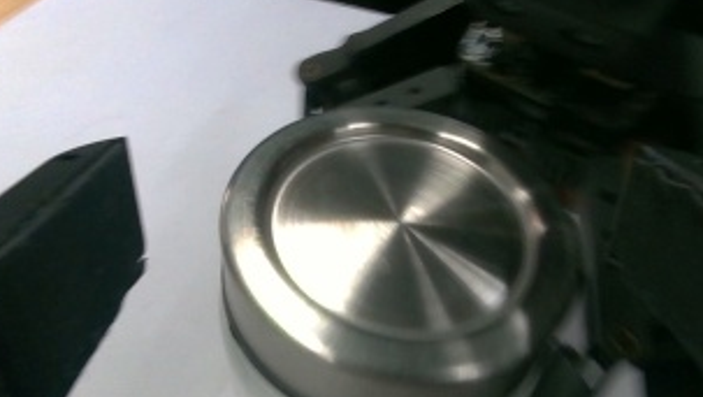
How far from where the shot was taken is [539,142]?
5.36 inches

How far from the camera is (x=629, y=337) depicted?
0.383ft

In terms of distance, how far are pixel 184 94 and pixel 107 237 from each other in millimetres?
326

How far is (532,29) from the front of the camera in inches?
4.55

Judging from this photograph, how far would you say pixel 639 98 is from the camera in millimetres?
126

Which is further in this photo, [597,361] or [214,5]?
[214,5]

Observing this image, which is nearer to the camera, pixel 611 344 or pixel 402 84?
pixel 611 344

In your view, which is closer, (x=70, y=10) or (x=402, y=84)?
(x=402, y=84)

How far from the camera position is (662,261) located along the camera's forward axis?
77 millimetres

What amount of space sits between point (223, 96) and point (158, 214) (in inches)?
4.83

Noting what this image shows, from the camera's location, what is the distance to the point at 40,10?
1.438ft

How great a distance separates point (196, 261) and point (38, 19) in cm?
30.5

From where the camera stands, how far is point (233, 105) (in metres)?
0.37

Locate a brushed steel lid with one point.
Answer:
(390,242)

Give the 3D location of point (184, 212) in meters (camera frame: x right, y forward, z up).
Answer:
(-0.100, 0.299, -0.009)

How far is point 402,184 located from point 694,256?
0.04m

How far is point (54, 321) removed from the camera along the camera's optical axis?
0.07m

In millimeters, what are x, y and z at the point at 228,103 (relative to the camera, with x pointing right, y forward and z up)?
(-92, 376, 71)
